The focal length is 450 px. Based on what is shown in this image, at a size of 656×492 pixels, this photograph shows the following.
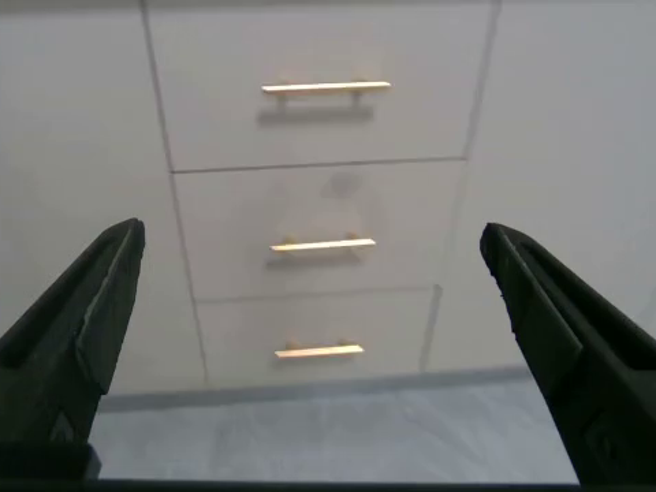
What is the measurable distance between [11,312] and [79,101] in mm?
390

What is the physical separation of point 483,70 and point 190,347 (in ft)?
2.138

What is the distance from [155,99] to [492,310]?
711 mm

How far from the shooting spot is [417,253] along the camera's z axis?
77.5cm

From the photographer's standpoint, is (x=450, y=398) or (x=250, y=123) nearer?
(x=250, y=123)

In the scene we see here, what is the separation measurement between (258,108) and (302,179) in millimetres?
123

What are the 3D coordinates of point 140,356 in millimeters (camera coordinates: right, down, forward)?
(-347, 203, 792)

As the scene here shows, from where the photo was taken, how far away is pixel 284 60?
0.555 metres

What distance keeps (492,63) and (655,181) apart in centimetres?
38.4

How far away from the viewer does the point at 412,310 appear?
33.65 inches

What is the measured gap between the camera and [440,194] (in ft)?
2.354

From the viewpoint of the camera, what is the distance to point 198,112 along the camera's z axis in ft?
1.860

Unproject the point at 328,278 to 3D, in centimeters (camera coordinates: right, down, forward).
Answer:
(-0.1, 5.4, 76.7)

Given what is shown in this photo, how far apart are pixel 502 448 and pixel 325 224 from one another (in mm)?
540

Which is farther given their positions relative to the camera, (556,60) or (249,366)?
(249,366)

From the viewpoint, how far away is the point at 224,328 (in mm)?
789

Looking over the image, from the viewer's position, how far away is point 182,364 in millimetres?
824

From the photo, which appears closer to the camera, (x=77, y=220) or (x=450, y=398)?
(x=77, y=220)

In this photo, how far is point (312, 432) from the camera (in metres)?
0.859

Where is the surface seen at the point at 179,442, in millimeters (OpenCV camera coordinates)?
(-282, 373, 822)

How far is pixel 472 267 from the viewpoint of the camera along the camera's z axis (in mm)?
819
